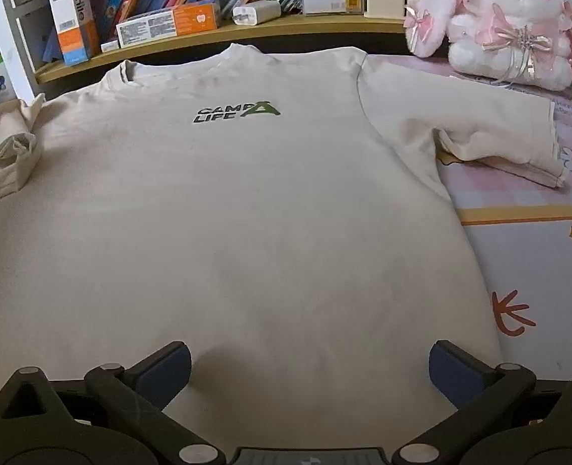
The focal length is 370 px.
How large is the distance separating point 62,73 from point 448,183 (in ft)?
1.795

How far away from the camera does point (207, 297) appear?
0.579 ft

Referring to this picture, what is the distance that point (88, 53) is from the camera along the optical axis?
0.447 m

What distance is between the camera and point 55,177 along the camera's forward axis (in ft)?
0.932

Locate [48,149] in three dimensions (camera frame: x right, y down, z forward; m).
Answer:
(-0.250, -0.090, 0.333)

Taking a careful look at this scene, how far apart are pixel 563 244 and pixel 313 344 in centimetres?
16.1

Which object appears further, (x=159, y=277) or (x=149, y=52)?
(x=149, y=52)

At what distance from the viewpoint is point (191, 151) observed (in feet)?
0.913

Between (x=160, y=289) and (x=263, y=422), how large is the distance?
0.290ft

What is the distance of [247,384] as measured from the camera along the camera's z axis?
14.3 cm

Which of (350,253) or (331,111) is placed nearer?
(350,253)

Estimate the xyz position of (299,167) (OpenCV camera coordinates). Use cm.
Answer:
(0.8, -4.3, 24.7)

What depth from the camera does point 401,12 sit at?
42.0 centimetres

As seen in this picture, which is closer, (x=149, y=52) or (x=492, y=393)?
(x=492, y=393)

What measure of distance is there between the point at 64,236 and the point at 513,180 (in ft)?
1.014

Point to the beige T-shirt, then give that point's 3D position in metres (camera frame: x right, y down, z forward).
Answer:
[220,222], at (-0.038, -0.006, 0.215)

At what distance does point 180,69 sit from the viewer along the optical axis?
42.3cm

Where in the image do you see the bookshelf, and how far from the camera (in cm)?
[272,27], 43.2 cm

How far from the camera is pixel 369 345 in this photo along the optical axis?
149 millimetres
